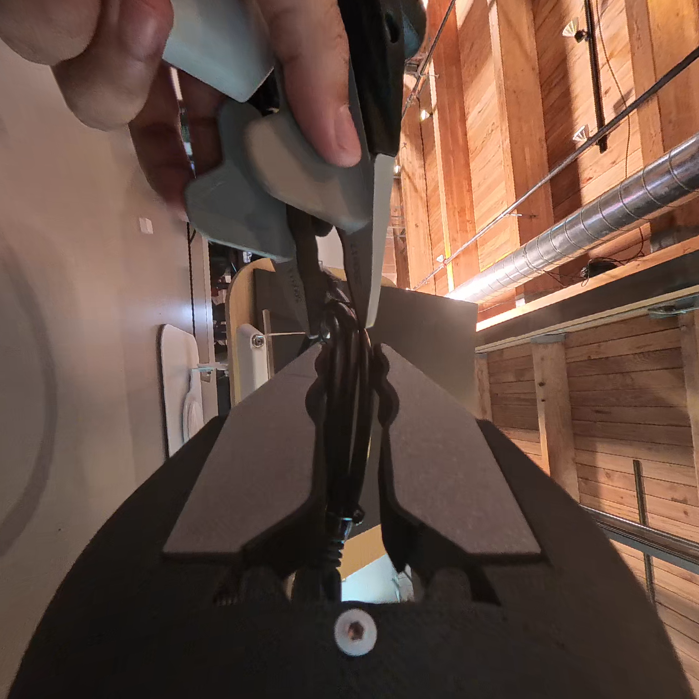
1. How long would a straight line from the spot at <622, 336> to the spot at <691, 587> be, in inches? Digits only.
68.6
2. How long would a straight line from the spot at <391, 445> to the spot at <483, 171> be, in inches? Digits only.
204.8
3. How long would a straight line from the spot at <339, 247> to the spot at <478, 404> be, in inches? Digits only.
98.3
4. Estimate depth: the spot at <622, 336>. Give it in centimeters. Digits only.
276.0
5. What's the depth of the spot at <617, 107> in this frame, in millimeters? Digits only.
2837
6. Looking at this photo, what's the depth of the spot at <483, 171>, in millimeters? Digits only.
4555
